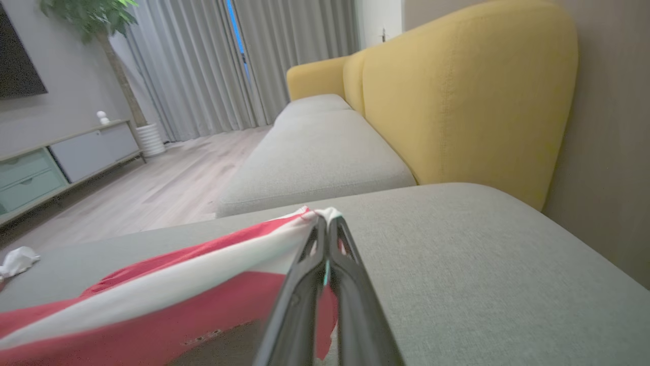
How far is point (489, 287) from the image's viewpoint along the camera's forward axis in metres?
0.26

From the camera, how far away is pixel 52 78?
2.18 meters

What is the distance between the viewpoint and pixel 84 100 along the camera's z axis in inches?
97.18

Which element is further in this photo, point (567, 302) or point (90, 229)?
point (90, 229)

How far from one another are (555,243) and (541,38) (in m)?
0.42

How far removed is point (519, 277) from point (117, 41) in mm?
4426

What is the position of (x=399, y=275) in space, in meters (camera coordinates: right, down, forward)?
(0.087, 0.084, 0.291)

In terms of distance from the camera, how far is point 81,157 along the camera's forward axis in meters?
2.02

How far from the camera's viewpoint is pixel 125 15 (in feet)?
8.00

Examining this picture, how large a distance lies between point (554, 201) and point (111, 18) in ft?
12.35

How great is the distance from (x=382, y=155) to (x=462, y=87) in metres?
0.28

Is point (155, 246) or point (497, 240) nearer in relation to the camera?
point (497, 240)

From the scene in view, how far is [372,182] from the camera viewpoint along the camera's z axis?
64.7 centimetres

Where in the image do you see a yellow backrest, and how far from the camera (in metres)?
[457,91], 0.513 metres

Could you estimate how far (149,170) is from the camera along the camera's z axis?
2.50 m

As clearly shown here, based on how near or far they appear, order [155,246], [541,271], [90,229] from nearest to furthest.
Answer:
[541,271] < [155,246] < [90,229]

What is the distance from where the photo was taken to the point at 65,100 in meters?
2.28

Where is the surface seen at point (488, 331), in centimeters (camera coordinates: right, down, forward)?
(15.0, 11.7, 22.4)
